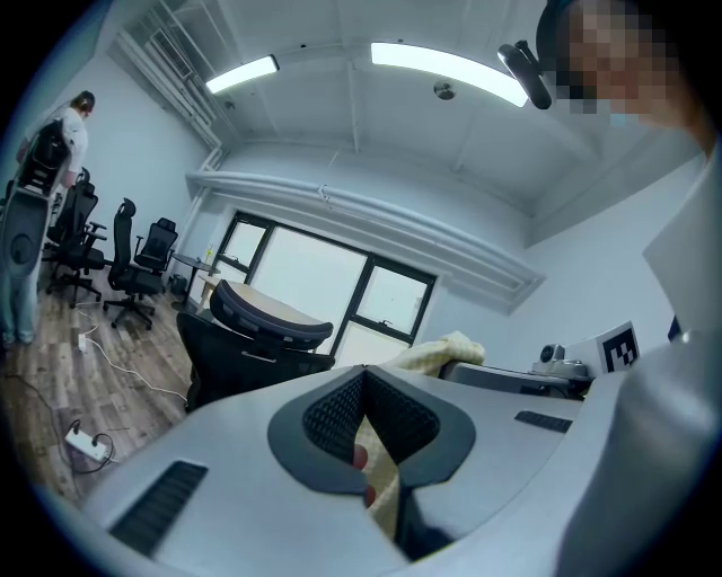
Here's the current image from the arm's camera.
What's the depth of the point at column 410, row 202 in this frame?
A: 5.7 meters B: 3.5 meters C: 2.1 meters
C
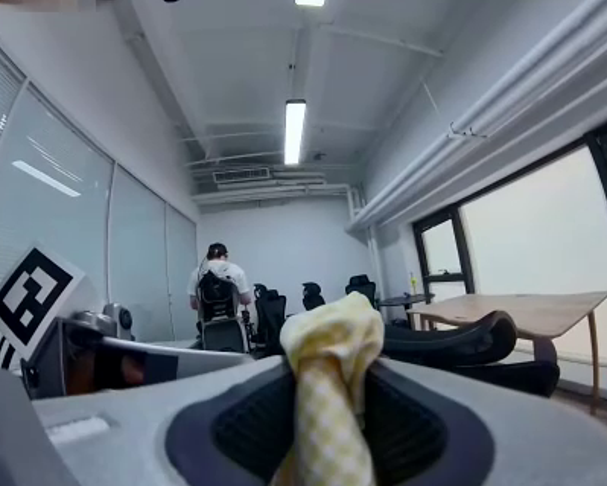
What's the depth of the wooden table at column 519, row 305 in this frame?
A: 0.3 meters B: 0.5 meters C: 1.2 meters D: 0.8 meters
C
